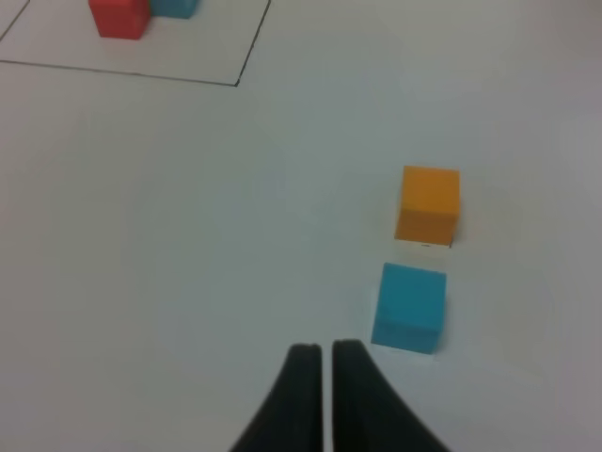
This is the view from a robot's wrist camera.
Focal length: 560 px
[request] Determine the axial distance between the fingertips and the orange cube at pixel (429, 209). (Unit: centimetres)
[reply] It's 26.9 cm.
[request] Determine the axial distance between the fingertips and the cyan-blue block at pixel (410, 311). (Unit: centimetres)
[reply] It's 20.5 cm.
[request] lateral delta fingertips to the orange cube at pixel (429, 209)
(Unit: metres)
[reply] About 0.087 m right.
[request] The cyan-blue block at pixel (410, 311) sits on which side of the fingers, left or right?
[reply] Right.
